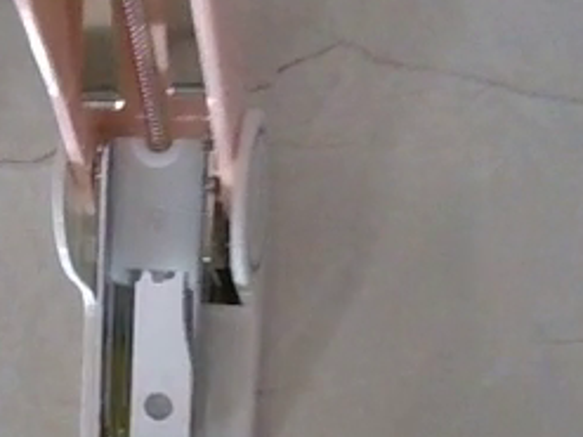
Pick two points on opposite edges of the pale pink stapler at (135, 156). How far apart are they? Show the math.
Actual size ≈ 2.7 cm
Edges: (59, 168), (260, 137)
Size in the image = √((260 - 59)² + (168 - 137)²) = 203 px
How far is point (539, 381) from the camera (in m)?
0.141
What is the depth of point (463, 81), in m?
0.138
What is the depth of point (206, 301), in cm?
13.4
